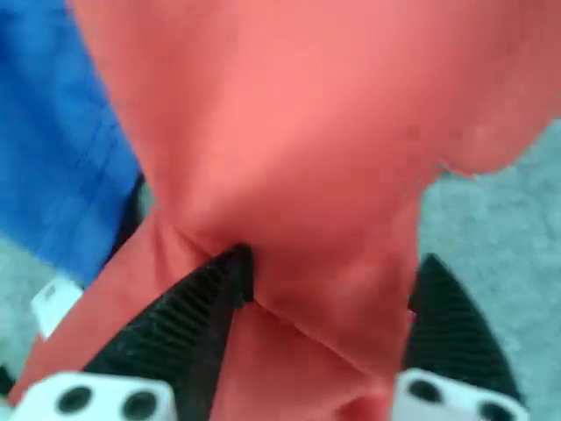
For pixel [520, 262] versus pixel [440, 91], the deeper object is pixel [520, 262].
The camera sees pixel [493, 293] at a depth of 15.0 centimetres.
The vector from pixel [545, 87] to pixel [493, 293] has a length of 7.6 centimetres.
Pixel [545, 87] appears at a camera distance of 11.4 centimetres.
The depth of pixel [529, 385] is 17.2 centimetres.
The vector from pixel [255, 67] to pixel [493, 56] has a length of 6.7 centimetres.
